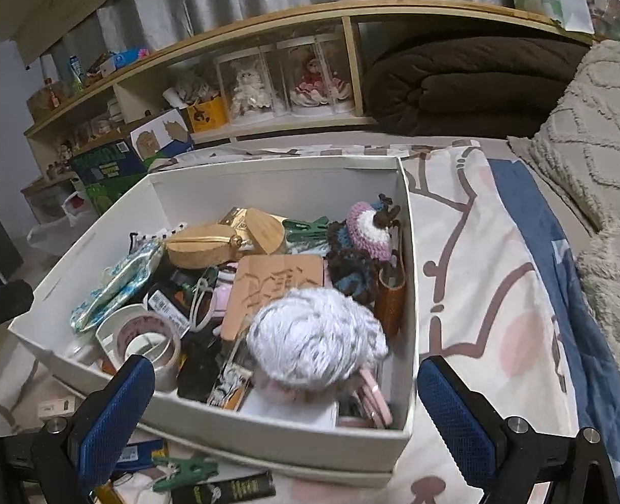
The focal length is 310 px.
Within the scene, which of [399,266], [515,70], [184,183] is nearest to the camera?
[399,266]

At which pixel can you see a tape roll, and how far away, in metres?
[143,335], 0.175 metres

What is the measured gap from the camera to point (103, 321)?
0.658 feet

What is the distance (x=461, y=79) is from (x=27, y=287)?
27.08 inches

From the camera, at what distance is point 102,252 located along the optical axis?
288mm

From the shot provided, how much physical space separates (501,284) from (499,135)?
0.462 meters

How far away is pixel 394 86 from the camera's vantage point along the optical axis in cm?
55.4

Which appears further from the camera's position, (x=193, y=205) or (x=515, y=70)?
(x=515, y=70)

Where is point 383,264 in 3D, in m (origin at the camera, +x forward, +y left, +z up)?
(0.213, -0.051, -0.008)

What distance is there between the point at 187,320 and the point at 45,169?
4.788 ft

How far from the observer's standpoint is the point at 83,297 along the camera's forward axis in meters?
0.258

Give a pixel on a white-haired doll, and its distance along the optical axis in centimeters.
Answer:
(315, 335), 12.6 centimeters

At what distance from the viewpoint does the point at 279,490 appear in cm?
16.9

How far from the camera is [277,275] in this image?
8.61 inches

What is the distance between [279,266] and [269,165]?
147 mm

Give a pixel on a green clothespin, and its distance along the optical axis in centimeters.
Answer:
(184, 470), 17.2 centimeters

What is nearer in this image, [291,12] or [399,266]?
[399,266]

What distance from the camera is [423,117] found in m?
0.581

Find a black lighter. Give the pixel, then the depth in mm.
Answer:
[224,490], 164 mm

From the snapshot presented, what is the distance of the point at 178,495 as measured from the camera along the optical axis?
159mm

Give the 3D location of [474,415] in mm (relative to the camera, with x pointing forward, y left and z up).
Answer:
(70, -47, -44)
